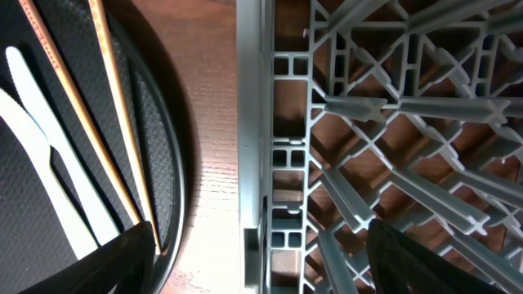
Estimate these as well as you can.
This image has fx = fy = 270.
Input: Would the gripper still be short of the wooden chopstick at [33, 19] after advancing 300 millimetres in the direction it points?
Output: No.
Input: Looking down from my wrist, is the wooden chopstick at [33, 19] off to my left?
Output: Yes.
